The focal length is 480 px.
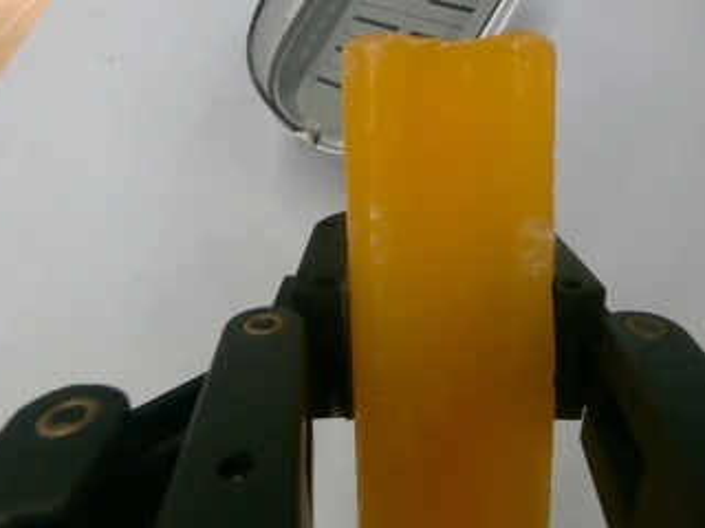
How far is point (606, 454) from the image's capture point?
71 millimetres

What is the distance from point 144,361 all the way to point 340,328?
19.5cm

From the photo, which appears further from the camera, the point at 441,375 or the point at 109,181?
the point at 109,181

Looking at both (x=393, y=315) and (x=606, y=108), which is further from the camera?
(x=606, y=108)

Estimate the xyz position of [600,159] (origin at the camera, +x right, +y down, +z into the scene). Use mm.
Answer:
(114, -48, 210)

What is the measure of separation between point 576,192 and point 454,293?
166 mm

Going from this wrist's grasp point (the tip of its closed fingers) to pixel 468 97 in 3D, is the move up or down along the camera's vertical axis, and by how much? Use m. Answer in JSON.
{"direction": "up", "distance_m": 0.021}

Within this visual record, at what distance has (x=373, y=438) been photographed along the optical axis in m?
0.08

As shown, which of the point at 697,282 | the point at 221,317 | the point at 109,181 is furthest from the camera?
the point at 109,181

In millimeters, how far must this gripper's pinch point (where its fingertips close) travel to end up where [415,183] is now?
35

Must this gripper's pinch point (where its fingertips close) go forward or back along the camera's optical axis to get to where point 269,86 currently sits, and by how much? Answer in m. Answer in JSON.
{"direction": "forward", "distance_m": 0.095}

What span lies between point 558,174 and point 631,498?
6.92 inches

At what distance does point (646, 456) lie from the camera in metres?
0.06

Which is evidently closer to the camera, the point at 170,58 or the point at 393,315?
the point at 393,315

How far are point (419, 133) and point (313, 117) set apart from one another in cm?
14.4

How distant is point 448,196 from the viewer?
73 millimetres

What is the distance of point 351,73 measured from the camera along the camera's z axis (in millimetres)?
75

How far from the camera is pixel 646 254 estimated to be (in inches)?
7.91

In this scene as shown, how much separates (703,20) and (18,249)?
1.182ft

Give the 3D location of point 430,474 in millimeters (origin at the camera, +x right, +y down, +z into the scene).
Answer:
(13, 34, 77)

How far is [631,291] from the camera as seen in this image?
0.20 m

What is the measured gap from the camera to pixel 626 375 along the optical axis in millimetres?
64

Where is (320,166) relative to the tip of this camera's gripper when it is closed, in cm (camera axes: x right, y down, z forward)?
(-3.0, -4.4, 13.3)

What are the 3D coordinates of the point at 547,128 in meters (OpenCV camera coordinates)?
(0.031, -0.021, 0.073)

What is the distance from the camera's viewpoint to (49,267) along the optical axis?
26.4cm

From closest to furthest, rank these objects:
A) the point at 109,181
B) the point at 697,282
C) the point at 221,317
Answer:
the point at 697,282
the point at 221,317
the point at 109,181
